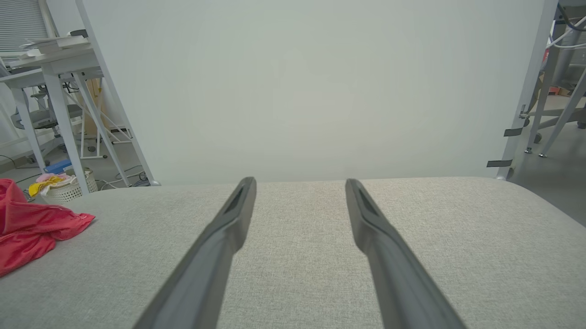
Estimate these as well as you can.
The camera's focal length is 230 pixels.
**Question:** Quick one: depth of the surface at [301, 275]? Give it in inches. Number only.
**Answer:** 10.7

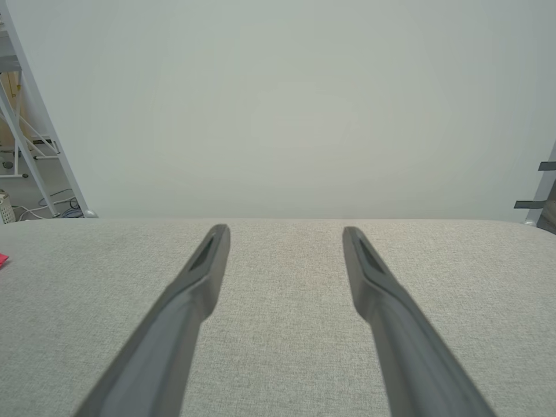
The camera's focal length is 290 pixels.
**Question:** Quick one: depth of the surface at [82, 290]? Give it in inches. Number only.
**Answer:** 13.6

